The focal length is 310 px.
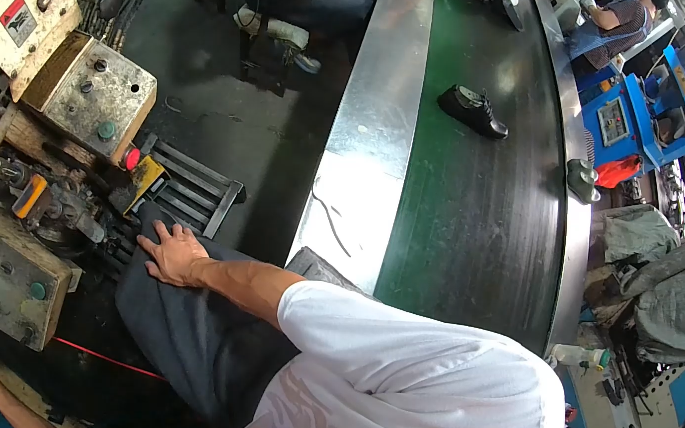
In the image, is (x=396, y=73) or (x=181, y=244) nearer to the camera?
(x=181, y=244)

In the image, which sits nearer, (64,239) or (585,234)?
(64,239)

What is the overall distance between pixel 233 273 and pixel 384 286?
1.533ft

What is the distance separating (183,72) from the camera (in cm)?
141.4

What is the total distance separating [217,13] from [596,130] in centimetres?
325.6

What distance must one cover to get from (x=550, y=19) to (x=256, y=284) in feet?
7.63

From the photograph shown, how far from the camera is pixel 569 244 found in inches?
39.52

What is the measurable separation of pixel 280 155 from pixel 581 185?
1429mm

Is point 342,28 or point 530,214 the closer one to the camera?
point 530,214

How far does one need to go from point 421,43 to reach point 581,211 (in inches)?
40.07

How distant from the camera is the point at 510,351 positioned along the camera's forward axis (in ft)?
0.59

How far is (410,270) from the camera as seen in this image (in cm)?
80.2

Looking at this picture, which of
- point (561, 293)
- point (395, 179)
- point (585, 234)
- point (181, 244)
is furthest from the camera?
point (585, 234)

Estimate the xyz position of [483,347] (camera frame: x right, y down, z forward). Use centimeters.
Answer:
(10.1, 9.6, 18.6)

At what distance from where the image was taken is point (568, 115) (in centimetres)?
120.7

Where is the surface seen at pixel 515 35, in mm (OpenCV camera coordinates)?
(924, -877, 1201)

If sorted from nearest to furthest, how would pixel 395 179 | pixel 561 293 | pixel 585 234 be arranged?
pixel 395 179 < pixel 561 293 < pixel 585 234

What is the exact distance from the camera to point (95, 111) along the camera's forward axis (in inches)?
20.02

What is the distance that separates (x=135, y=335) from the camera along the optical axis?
1.702ft

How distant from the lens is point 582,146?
1184mm

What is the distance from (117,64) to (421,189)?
88.6cm

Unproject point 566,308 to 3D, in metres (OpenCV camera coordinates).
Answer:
(0.899, 0.404, 0.944)

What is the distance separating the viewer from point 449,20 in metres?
1.03
